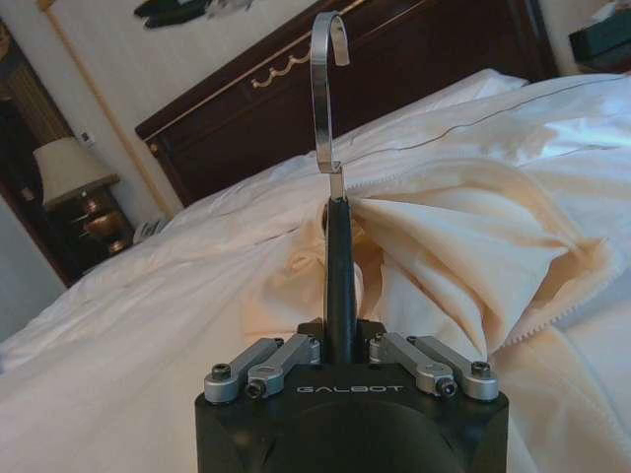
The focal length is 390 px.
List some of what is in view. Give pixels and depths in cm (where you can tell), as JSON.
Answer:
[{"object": "dark headboard", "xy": [296, 109], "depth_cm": 176.1}, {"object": "hanger", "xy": [321, 108]}]

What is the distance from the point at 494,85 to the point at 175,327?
105.0 cm

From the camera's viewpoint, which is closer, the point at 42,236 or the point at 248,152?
the point at 248,152

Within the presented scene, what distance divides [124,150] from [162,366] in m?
2.243

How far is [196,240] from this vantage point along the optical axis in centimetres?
93.3

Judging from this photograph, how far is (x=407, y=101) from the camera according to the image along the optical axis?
156.0 cm

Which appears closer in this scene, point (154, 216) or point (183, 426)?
point (183, 426)

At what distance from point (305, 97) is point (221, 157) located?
0.577 metres

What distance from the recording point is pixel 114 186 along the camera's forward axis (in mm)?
2498

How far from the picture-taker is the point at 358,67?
1.581 meters

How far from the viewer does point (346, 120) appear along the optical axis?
1.695 m

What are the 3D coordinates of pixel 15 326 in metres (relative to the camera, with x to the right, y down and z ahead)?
(-2.275, 0.641, 2.897)

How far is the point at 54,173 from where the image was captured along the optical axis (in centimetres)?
213.5

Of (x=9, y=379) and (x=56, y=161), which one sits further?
(x=56, y=161)

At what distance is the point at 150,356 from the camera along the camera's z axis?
0.476 meters

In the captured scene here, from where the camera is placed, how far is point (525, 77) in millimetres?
1378

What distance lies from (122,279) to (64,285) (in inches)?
104.33

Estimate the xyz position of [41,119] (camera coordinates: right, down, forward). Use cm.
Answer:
(-176.8, -78.2, 246.9)
